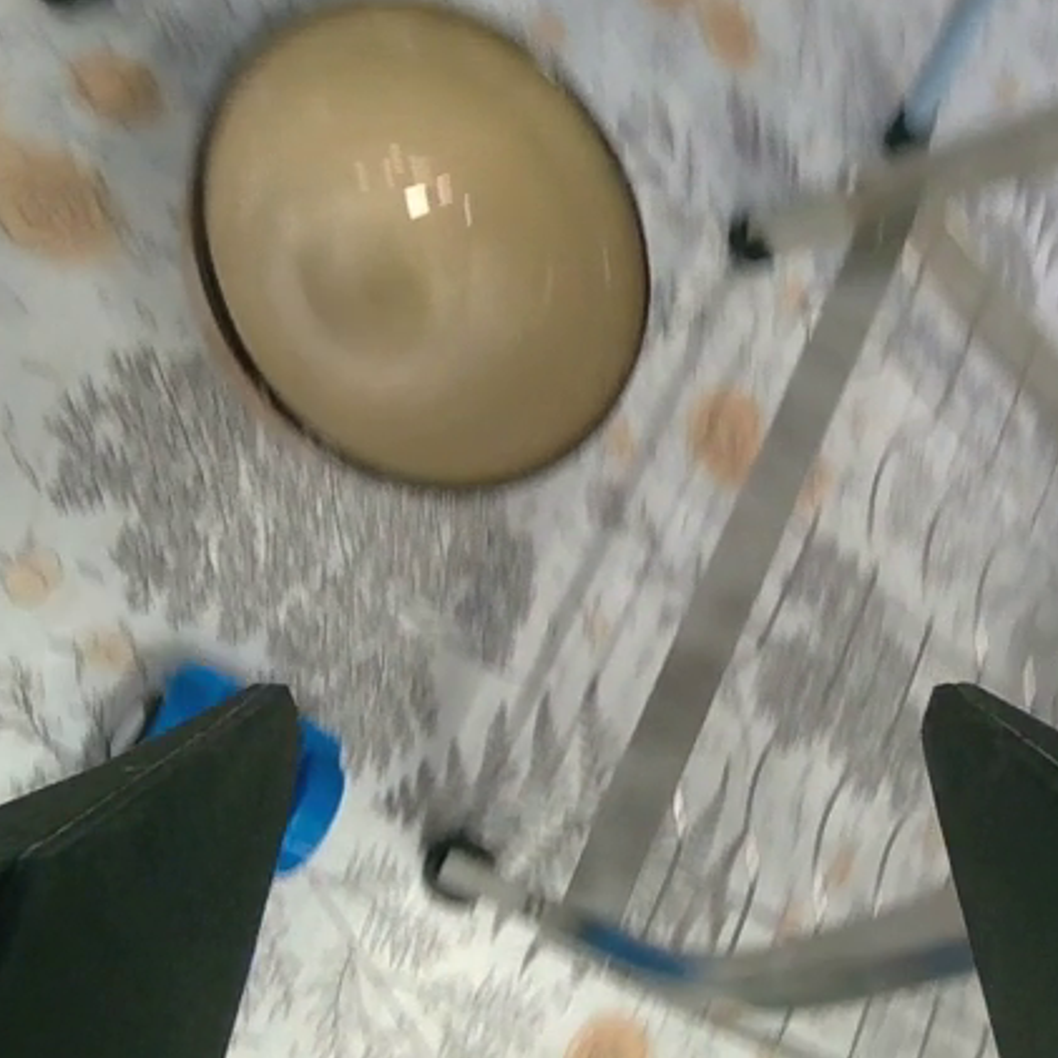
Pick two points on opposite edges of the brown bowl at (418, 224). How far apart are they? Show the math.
Real span ≈ 12.6 cm
Edges: (234, 72), (602, 422)
Span in the image = √((602 − 234)² + (422 − 72)²) = 508 px
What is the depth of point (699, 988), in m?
0.234
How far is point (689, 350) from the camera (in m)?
0.410
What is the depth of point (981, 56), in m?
0.517
